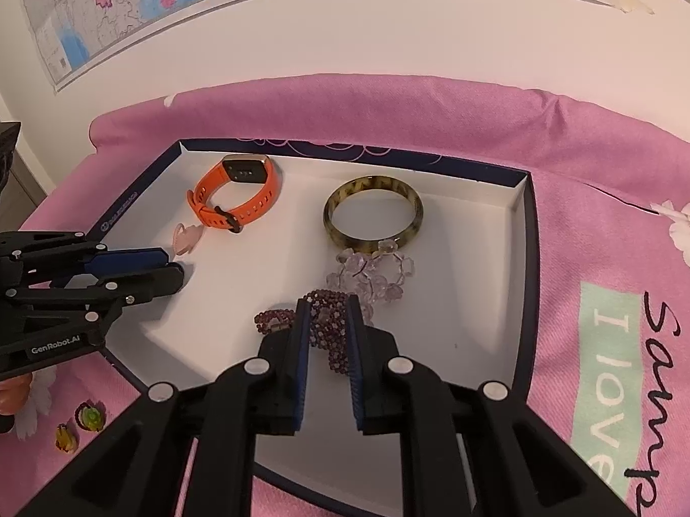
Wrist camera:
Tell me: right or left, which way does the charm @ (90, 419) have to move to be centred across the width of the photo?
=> Right
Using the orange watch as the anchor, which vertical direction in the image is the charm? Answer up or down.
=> Down
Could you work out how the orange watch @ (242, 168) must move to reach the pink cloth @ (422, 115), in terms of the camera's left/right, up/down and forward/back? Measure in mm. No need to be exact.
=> 148 millimeters right; 51 millimeters up; 13 millimeters forward
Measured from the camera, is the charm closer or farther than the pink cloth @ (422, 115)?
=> Closer
